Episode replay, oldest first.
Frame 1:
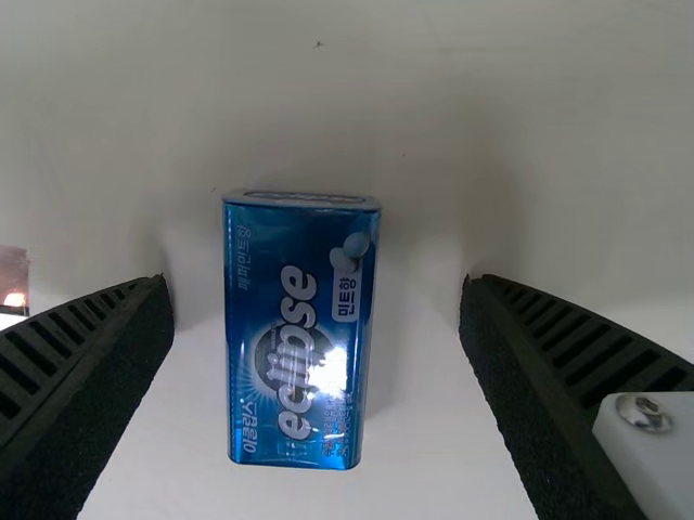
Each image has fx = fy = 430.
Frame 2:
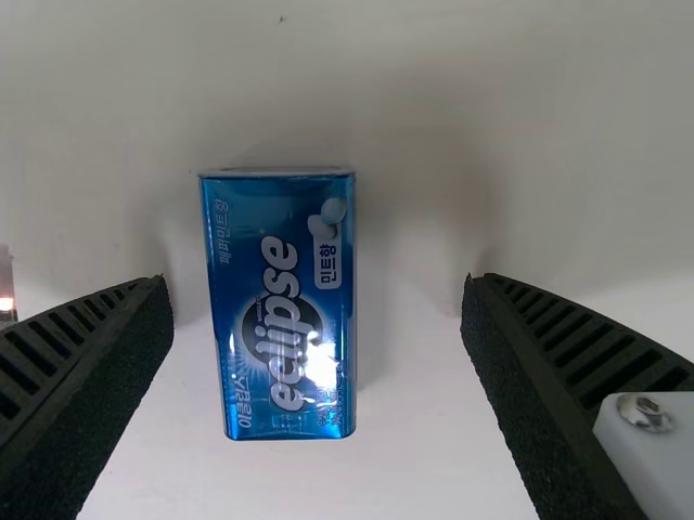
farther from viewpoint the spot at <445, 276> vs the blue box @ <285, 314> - the spot at <445, 276>
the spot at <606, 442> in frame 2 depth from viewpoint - 6 centimeters
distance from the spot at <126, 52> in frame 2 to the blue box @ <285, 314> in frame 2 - 8 centimeters
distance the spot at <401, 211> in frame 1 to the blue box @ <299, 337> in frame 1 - 5 centimeters
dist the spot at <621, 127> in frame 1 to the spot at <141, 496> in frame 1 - 19 centimeters
